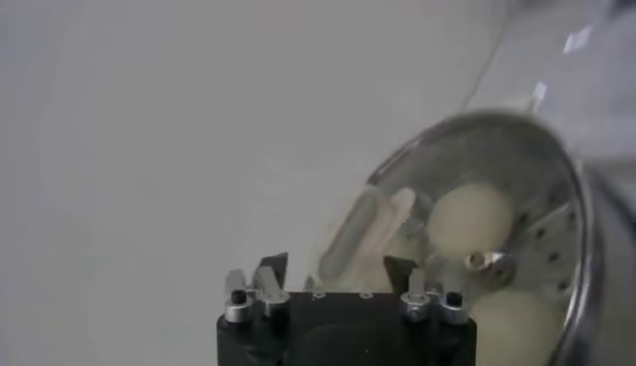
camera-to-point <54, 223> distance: 44.5 centimeters
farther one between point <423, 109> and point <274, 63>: Point <423, 109>
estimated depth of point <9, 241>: 42.7 centimeters
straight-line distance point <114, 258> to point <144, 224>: 6.3 centimeters
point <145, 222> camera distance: 48.7 centimeters
